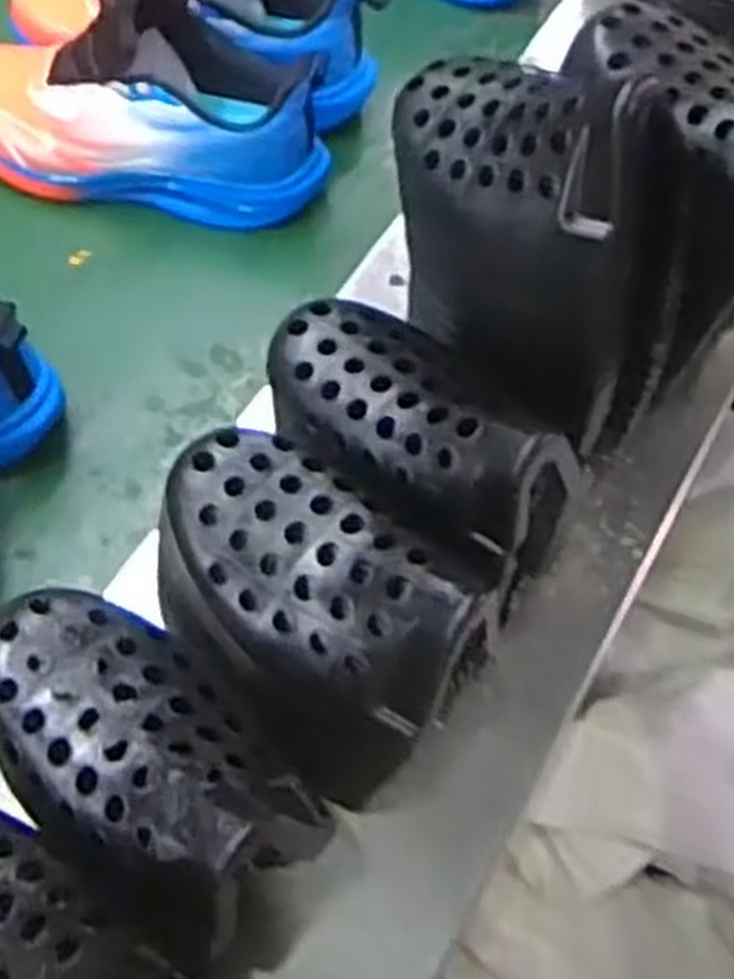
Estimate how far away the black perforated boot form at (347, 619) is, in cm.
46.1
